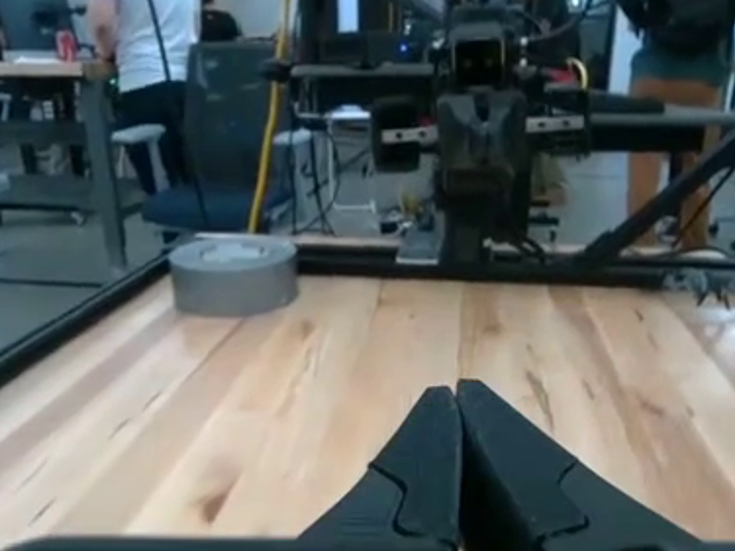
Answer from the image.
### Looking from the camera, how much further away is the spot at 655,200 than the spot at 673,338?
110 mm.

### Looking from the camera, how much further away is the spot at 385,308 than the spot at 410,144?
133 mm.

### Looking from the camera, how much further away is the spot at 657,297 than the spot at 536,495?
648 mm.

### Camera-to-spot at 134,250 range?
3035 mm.

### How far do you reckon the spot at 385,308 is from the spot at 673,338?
296 mm.

